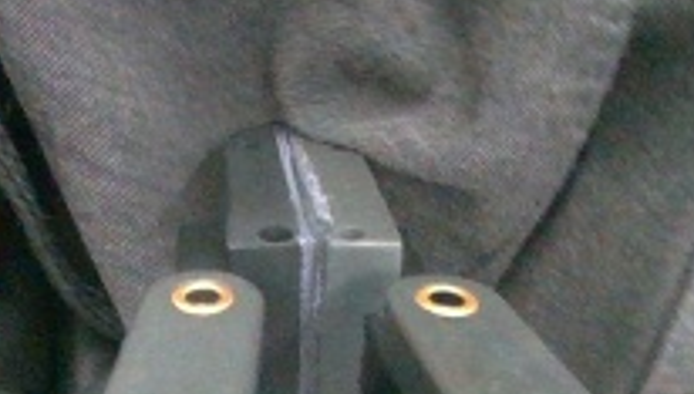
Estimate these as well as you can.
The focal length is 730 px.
the spot at pixel (405, 392) z-depth = 7.3 cm.
line length the spot at pixel (405, 392) to the spot at pixel (264, 126) = 6.2 cm.
d(the spot at pixel (624, 274), the spot at pixel (122, 166)) = 7.6 cm.
